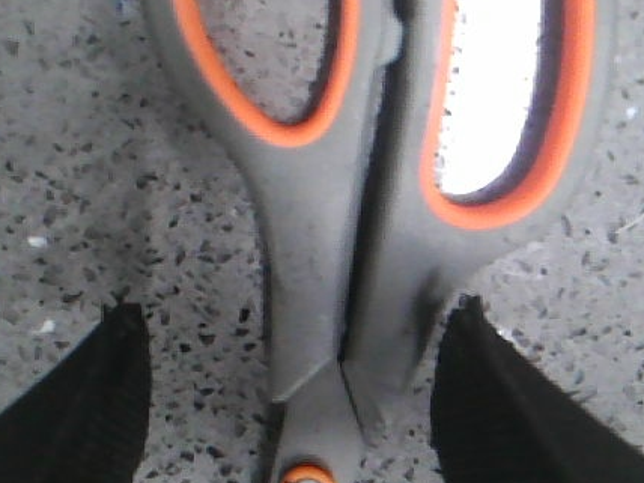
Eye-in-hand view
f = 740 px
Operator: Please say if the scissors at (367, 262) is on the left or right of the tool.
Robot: right
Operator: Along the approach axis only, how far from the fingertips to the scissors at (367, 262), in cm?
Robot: 1.6 cm
